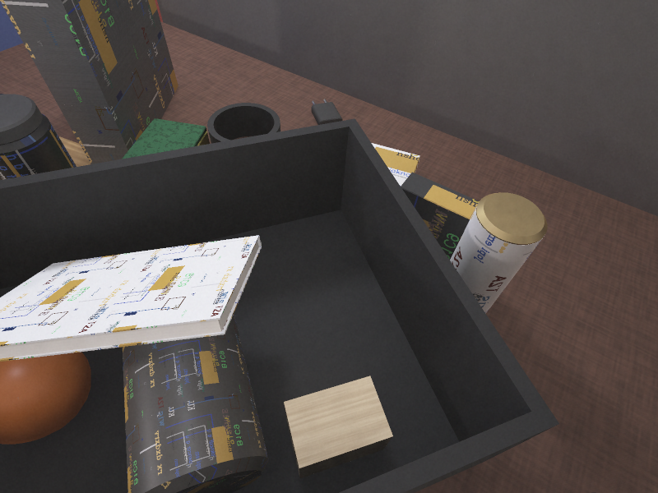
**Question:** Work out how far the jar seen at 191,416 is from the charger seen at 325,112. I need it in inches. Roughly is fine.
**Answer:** 18 inches

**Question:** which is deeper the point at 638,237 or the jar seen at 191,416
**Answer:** the point at 638,237

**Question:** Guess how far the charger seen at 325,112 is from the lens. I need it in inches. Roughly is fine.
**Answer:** 22 inches

